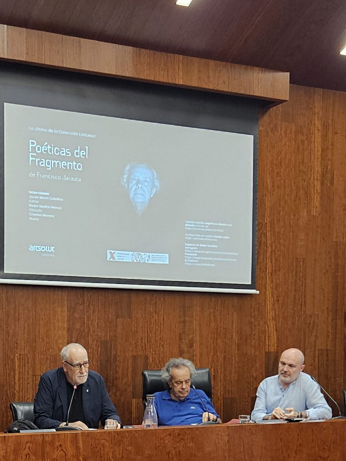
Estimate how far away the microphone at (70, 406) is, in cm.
450.0
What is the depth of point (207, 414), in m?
4.809
